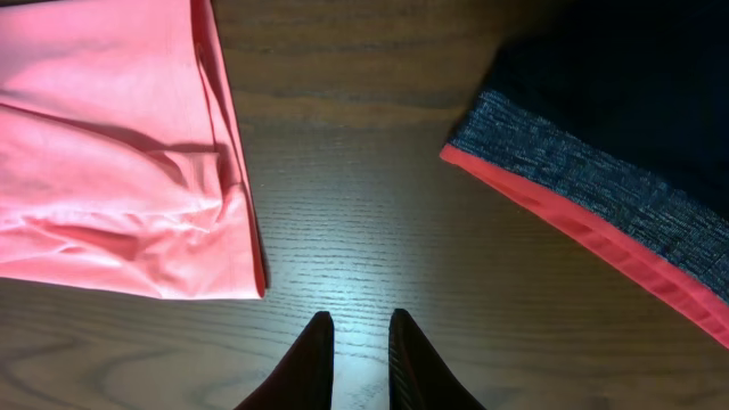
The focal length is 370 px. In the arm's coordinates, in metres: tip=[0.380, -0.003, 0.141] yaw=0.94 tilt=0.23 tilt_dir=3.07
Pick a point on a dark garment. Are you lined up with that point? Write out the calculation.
Dark garment: at (621, 75)
Where the gripper would land: (391, 204)
Gap right in the image ≈ 0.111 m
Gap up in the image ≈ 0.077 m
Image right, in the arm's axes = (cos(yaw), sin(yaw)) = (cos(0.94), sin(0.94)) = (0.590, 0.808)
Image up, in the arm's axes = (-sin(yaw), cos(yaw)) = (-0.808, 0.590)
Move = gap right × image right + gap up × image up = 0.111 × (0.590, 0.808) + 0.077 × (-0.808, 0.590) = (0.003, 0.135) m
Target = tip + move = (0.380, -0.003) + (0.003, 0.135) = (0.383, 0.132) m
Length of the move = √(0.003² + 0.135²) = 0.135 m
Lined up (within 0.02 m)? 0.135 ≥ 0.02, so no
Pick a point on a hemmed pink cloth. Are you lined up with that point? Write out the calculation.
Hemmed pink cloth: at (644, 267)
Where the gripper would land: (391, 204)
Gap right in the image ≈ 0.153 m
Gap up in the image ≈ -0.030 m
Image right, in the arm's axes = (cos(yaw), sin(yaw)) = (cos(0.94), sin(0.94)) = (0.590, 0.808)
Image up, in the arm's axes = (-sin(yaw), cos(yaw)) = (-0.808, 0.590)
Move = gap right × image right + gap up × image up = 0.153 × (0.590, 0.808) + (-0.030) × (-0.808, 0.590) = (0.115, 0.106) m
Target = tip + move = (0.380, -0.003) + (0.115, 0.106) = (0.495, 0.103) m
Length of the move = √(0.115² + 0.106²) = 0.156 m
Lined up (within 0.02 m)? 0.156 ≥ 0.02, so no
